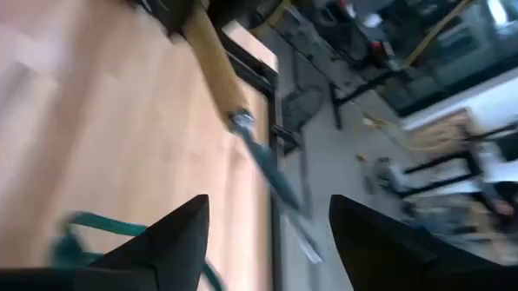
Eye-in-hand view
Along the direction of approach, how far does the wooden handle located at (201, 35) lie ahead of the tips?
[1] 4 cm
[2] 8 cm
2

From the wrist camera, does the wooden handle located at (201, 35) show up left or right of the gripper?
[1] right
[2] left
2

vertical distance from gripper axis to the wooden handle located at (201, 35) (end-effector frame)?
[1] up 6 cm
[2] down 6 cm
1

